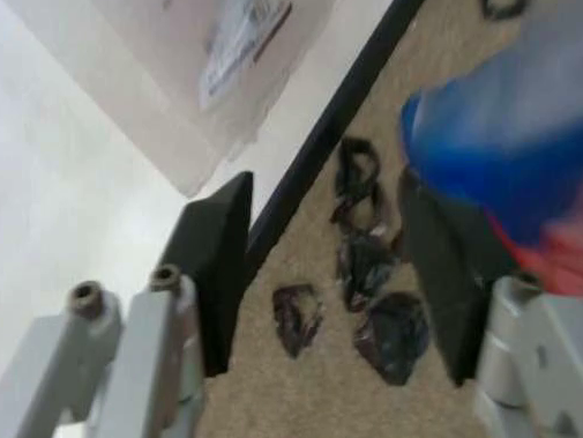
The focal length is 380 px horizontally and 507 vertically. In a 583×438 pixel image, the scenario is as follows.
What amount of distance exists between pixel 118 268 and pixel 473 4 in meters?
0.47

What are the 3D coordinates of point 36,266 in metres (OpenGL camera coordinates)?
(-0.177, -0.024, -0.263)

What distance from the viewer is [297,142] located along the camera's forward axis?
0.42 metres

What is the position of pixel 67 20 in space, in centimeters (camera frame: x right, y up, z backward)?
(-10.2, 6.8, -16.9)

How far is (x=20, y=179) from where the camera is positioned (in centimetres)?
23.1

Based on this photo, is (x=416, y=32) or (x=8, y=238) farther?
(x=416, y=32)

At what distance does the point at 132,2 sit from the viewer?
0.19 m

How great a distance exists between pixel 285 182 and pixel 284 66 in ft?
0.58

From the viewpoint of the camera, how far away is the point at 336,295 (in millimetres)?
438

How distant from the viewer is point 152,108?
0.708 feet

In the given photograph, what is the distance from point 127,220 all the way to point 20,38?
0.12 m

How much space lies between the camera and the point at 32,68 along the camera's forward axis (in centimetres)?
21.1

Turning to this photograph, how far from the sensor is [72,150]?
24.6 cm

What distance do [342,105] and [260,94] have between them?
0.22 metres

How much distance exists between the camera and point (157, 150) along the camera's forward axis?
0.750 ft

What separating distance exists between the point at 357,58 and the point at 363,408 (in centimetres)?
29.5

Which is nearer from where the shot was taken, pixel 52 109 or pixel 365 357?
pixel 52 109

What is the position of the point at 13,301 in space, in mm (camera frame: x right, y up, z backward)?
(-192, -42, -262)

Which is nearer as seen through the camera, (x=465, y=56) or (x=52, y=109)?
(x=52, y=109)

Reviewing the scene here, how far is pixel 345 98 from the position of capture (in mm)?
456

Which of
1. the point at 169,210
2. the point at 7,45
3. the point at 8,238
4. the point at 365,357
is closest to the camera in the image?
the point at 7,45

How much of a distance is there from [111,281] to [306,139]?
232 millimetres

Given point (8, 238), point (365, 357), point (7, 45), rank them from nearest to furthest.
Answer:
point (7, 45) < point (8, 238) < point (365, 357)
